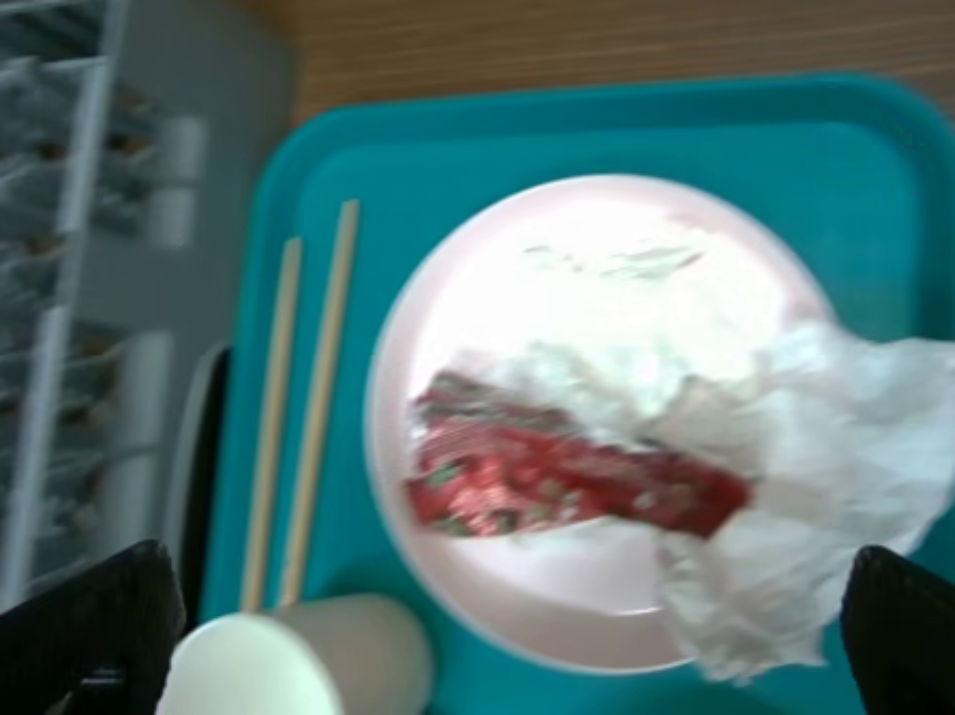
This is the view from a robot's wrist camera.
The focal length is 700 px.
<question>With depth measured from the camera, does `depth(the small white cup seen at (x=330, y=658)) > depth(the thin wooden chopstick seen at (x=345, y=240))` hold?
A. no B. yes</question>
<answer>A.</answer>
<question>Sorting items by how far they are from the camera, closest first, does the small white cup seen at (x=330, y=658) come after the thin wooden chopstick seen at (x=345, y=240)?
A. yes B. no</question>
<answer>B.</answer>
<question>If each object's y is its pixel distance from the top edge of the image, which is farther from zero, the thin wooden chopstick seen at (x=345, y=240) or the small white cup seen at (x=330, y=658)?
A. the thin wooden chopstick B. the small white cup</question>
<answer>B.</answer>
<question>Which side of the thin wooden chopstick seen at (x=345, y=240) do I put my fingers on to slide it closer to the gripper, left or right, in the camera view?
A. left B. right</question>
<answer>A.</answer>
